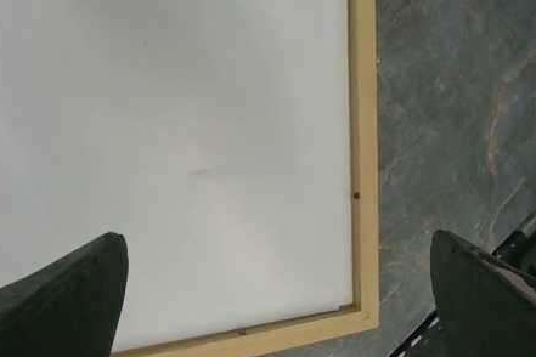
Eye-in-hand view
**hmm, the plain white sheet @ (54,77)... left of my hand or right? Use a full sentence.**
Horizontally, the plain white sheet @ (54,77) is offset from the gripper to the left.

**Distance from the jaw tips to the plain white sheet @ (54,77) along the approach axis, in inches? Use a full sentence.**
Looking down the gripper's axis, the fingertips are behind the plain white sheet @ (54,77) by 5.6 inches.

